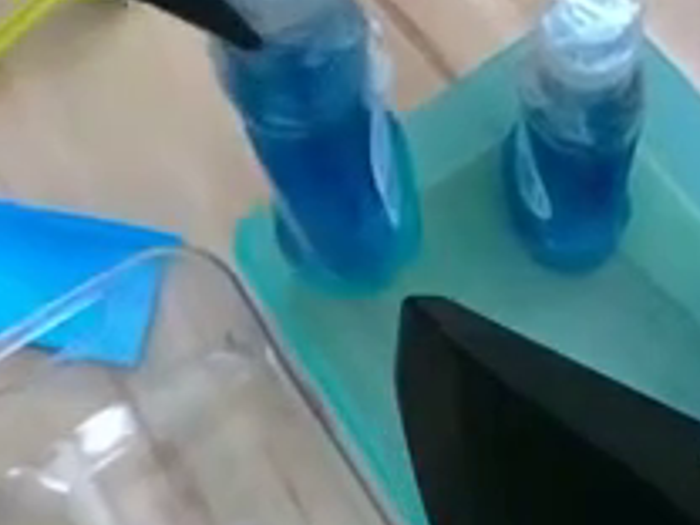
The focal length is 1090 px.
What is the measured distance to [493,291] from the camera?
1.662ft

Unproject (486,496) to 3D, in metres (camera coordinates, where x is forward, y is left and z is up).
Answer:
(0.095, -0.010, -0.019)

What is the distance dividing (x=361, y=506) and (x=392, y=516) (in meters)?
0.013

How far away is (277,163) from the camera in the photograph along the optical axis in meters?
0.298

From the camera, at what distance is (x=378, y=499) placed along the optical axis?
0.483 m

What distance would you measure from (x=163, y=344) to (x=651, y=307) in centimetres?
21.0

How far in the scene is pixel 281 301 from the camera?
504 millimetres

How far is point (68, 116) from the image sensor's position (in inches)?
21.91

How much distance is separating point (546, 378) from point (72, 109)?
1.644 ft

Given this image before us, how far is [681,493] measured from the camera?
7.4cm

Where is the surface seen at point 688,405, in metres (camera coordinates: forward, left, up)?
(0.485, -0.130, -0.056)

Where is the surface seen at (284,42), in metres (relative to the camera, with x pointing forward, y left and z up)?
(0.255, 0.016, 0.051)

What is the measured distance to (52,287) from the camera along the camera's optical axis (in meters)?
0.515

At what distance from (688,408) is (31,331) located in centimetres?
28.4

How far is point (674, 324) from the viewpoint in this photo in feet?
1.625

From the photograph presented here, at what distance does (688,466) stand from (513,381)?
0.052ft

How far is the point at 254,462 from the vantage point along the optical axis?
1.614 feet

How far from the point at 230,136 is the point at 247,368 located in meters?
0.117
